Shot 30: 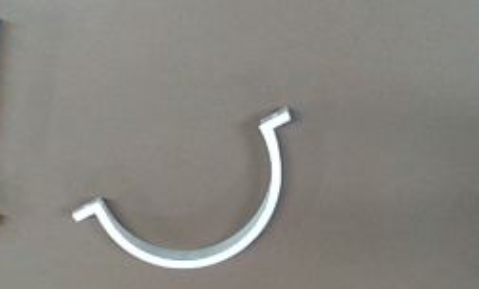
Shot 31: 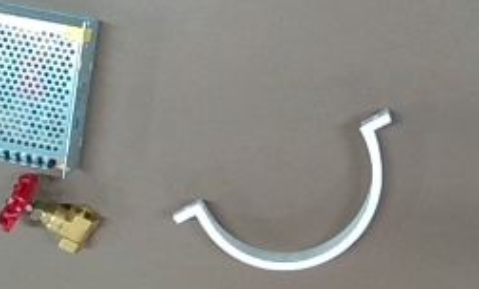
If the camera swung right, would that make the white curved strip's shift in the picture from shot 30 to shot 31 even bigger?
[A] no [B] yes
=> [A]
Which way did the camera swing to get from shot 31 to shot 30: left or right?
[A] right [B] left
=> [A]
